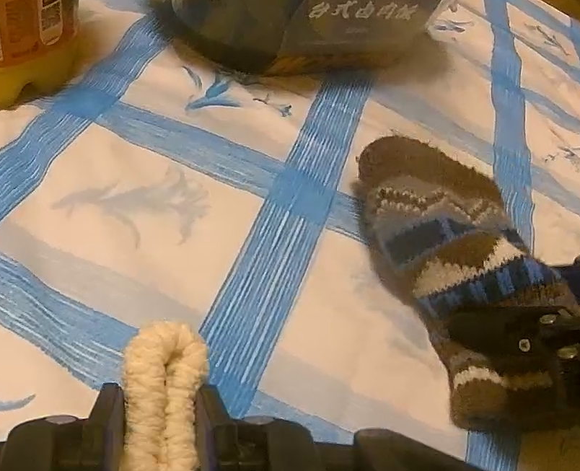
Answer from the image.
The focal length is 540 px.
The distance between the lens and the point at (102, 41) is 288 mm.
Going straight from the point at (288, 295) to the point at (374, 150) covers 79 mm.
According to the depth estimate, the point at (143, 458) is 137 mm from the camera.
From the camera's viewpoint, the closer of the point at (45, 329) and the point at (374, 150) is the point at (45, 329).
